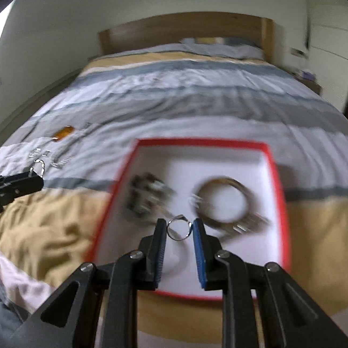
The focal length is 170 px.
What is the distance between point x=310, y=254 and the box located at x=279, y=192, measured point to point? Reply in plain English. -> Just about 3.7 in.
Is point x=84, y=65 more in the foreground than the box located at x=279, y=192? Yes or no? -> No
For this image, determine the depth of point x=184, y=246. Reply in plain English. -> It's 6.9 in away.
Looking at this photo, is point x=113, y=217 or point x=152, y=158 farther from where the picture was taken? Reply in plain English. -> Point x=152, y=158 is deeper.
